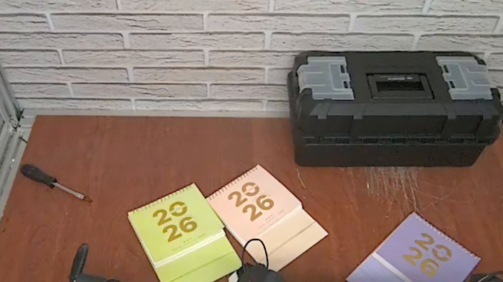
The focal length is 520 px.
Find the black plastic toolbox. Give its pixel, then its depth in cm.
(348, 108), 101.4 cm
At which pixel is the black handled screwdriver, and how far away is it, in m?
(33, 173), 1.109 m
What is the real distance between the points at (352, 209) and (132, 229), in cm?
44.5
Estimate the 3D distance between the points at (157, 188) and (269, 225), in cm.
25.3
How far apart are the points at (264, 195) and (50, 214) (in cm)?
43.9
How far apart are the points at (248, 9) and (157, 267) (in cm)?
54.6
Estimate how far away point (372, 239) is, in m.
1.026
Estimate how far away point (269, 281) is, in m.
0.690
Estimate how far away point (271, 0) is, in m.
1.056
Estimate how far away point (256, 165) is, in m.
1.133
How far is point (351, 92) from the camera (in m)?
1.033
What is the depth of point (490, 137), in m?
1.048
